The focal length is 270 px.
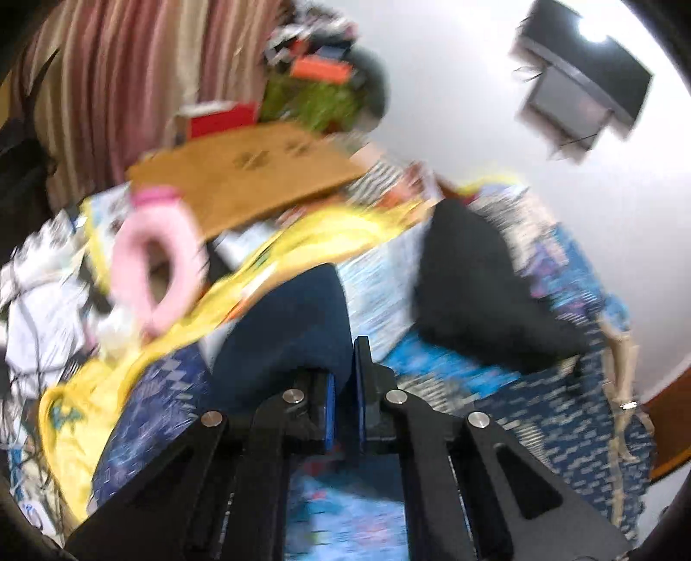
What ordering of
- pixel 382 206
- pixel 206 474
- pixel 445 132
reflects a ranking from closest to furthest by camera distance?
1. pixel 206 474
2. pixel 382 206
3. pixel 445 132

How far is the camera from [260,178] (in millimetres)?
502

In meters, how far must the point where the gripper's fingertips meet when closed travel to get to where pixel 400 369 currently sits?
0.172

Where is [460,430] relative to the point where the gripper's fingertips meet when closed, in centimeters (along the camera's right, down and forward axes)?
(3.4, 1.1, -6.6)

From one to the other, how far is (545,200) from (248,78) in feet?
5.789

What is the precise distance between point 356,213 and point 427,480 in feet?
1.088

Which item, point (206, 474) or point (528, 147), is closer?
point (206, 474)

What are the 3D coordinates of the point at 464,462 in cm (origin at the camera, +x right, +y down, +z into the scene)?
(3.3, 5.2, 5.7)

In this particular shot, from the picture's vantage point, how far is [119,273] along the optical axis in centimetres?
29.6

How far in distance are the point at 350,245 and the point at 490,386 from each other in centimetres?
25.8

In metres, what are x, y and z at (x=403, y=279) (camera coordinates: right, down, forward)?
(0.078, 0.002, 0.357)

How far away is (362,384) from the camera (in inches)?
3.46

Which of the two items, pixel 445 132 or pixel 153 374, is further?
pixel 445 132

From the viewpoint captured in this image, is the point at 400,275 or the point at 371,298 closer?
the point at 371,298

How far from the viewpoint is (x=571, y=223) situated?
1044mm

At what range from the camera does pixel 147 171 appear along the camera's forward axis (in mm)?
435

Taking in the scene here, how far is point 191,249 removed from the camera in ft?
1.072

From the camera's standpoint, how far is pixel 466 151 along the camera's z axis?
4.058 feet

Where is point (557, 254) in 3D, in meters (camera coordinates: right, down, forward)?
(0.541, -0.062, 0.521)

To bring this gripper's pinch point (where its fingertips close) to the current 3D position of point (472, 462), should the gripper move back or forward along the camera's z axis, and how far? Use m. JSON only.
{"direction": "back", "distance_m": 0.079}

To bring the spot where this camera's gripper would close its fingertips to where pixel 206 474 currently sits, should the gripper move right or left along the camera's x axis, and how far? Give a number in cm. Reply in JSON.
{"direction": "left", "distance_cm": 3.3}

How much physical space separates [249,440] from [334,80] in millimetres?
1406

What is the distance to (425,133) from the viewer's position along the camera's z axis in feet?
4.316

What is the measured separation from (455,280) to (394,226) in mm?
123

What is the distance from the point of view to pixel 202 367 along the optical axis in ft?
0.676

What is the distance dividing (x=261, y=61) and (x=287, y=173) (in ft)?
3.810

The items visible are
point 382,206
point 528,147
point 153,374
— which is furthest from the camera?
point 528,147
